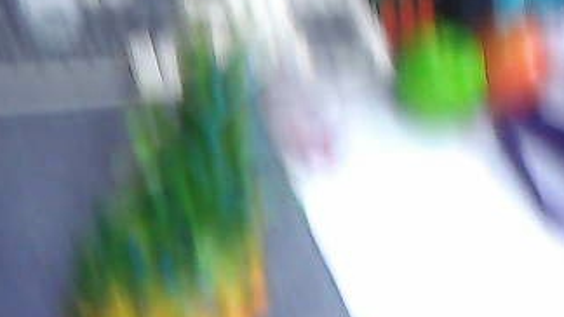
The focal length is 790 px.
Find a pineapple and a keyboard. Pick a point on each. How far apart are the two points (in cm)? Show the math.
Pineapple: pixel (169, 295), depth ≈ 36.9 cm
Keyboard: pixel (33, 23), depth ≈ 62.2 cm
Gap across the image ≈ 21.1 cm
Depth gap = 62.2 - 36.9 = 25.3 cm
Distance = √(gap across the image² + depth gap²) = √(21.1² + 25.3²) = 32.9 cm
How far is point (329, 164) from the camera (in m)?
0.648
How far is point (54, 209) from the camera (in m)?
0.517
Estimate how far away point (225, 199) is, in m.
0.358
